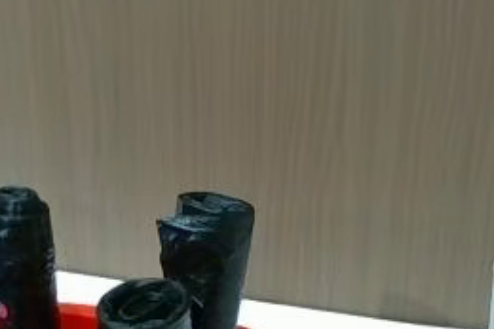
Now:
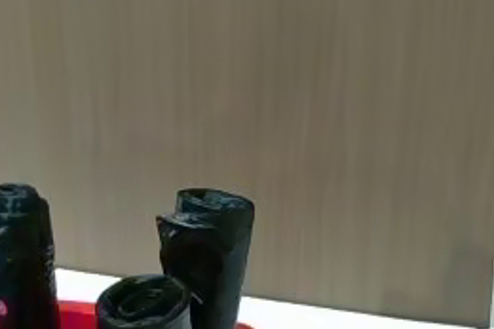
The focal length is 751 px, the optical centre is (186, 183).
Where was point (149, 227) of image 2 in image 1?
[148, 228]
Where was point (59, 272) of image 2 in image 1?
[60, 275]
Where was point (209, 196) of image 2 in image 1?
[210, 200]
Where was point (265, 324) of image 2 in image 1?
[264, 327]
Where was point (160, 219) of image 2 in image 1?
[161, 222]
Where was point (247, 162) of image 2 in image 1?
[247, 165]
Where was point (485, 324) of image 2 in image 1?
[484, 327]
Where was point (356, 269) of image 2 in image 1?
[355, 271]
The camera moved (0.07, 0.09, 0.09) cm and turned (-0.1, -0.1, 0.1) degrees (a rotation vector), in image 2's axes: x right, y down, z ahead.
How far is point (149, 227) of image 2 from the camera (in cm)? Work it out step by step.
Same point in image 1: (148, 228)
Lens distortion: small
Without the rotation = (148, 228) rotated by (0.1, 0.1, -0.1) degrees = (149, 227)
Disparity in x = 149 - 149 = 0 px, too small to triangulate
Estimated depth ≈ 66.6 cm
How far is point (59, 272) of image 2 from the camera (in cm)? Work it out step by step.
Same point in image 1: (60, 275)
Lens distortion: small
Without the rotation = (60, 275) rotated by (0.1, 0.1, -0.1) degrees = (62, 274)
Disparity in x = 62 - 59 = 3 px, too small to triangulate
Estimated depth ≈ 70.7 cm
